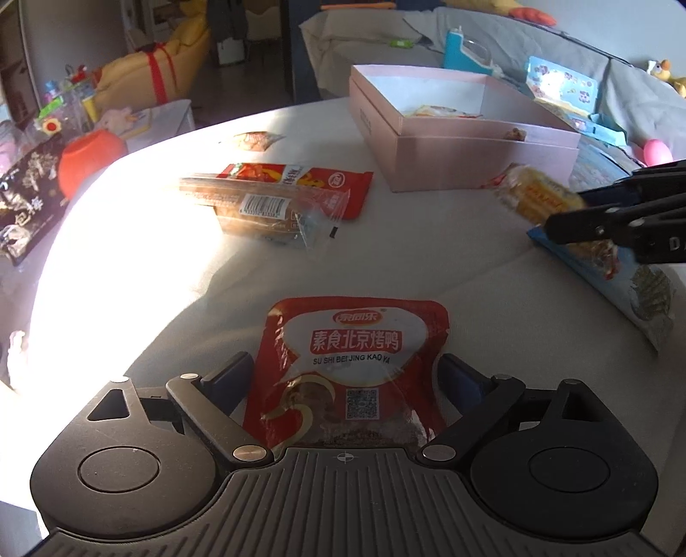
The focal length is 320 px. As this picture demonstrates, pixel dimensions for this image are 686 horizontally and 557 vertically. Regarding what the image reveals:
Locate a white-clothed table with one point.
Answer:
(428,265)

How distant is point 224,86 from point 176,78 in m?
1.23

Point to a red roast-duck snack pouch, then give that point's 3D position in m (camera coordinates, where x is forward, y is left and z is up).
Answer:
[351,364], at (0.123, -0.003, -0.032)

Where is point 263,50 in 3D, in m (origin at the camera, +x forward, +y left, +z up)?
(2.658, 0.852, 2.454)

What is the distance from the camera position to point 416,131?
0.693 ft

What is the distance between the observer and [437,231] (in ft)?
0.71

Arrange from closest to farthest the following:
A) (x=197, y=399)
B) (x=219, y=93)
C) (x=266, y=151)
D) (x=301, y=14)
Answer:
(x=197, y=399)
(x=266, y=151)
(x=301, y=14)
(x=219, y=93)

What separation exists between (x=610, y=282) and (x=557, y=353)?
0.08 metres

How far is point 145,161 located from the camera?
1.018ft

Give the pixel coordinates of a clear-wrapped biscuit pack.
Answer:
(257, 210)

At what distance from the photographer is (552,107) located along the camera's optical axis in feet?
1.93

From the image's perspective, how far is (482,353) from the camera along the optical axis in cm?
15.2

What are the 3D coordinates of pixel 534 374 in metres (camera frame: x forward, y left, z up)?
(0.141, -0.099, -0.048)

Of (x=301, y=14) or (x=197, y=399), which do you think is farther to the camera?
(x=301, y=14)

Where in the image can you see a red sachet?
[343,188]

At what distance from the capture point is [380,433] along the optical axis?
10.2 centimetres

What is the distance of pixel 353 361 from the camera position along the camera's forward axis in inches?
4.88

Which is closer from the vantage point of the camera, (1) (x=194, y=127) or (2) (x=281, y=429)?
(2) (x=281, y=429)

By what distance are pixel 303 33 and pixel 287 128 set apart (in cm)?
158.9

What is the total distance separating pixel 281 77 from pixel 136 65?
1.49m

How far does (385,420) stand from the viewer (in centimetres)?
10.5
